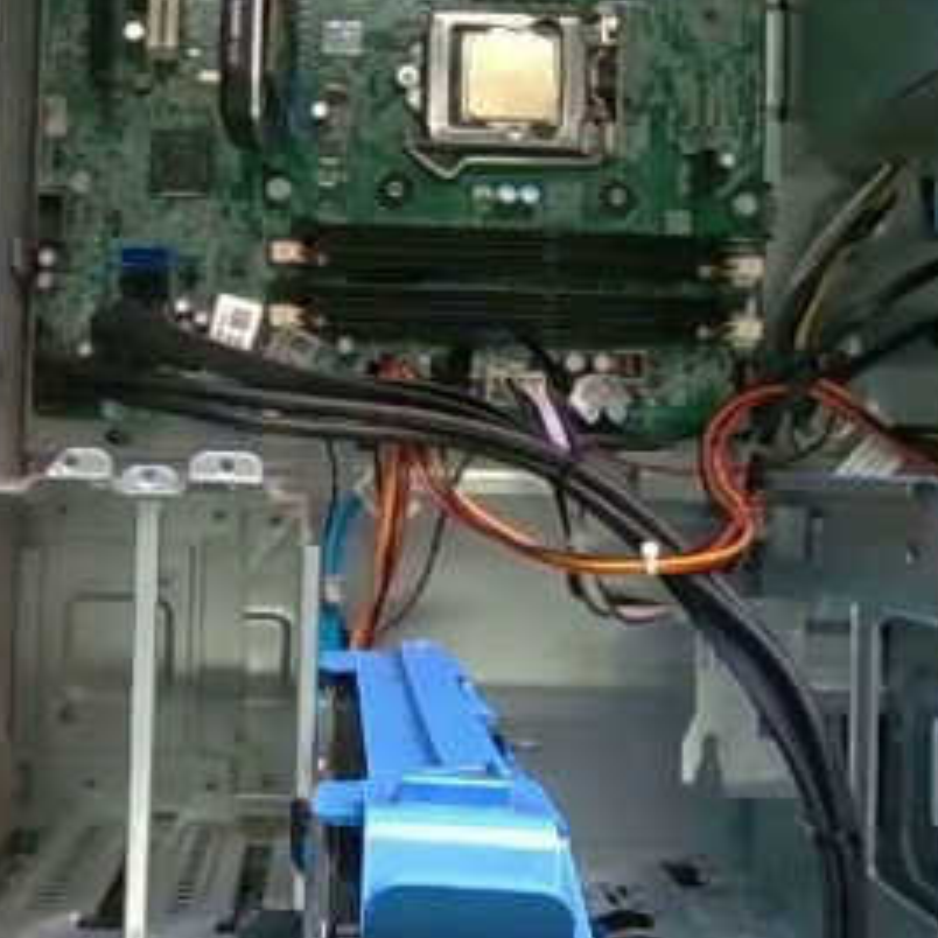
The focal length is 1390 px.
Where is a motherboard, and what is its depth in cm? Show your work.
Location: (404, 1)
Opposite edges: (48, 33), (765, 67)
Apparent span = sqrt((765 - 48)^2 + (67 - 33)^2) = 718 px
True span ≈ 24.1 cm
Distance = focal length * true span / apparent span = 1390 * 24.1 / 718 = 46.7 cm
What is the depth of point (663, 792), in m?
0.472
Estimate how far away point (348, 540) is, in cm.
40.9
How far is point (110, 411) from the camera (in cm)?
45.0
